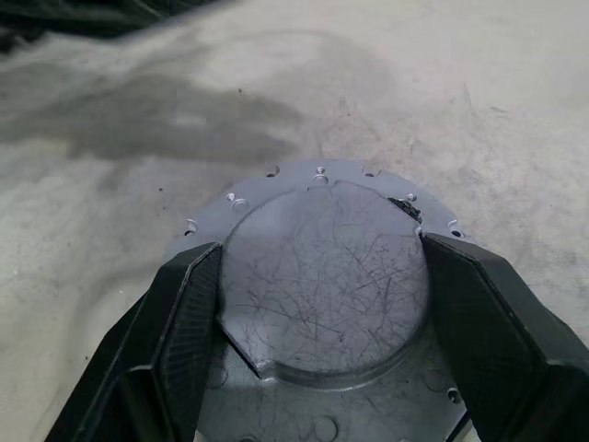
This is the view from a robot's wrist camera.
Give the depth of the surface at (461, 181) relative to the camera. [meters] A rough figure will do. 0.16
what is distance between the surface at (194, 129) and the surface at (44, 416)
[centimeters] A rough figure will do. 13
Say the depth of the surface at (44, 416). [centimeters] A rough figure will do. 11
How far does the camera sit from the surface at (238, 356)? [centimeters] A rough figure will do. 9
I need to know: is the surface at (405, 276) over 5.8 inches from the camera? No
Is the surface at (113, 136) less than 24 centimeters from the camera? Yes
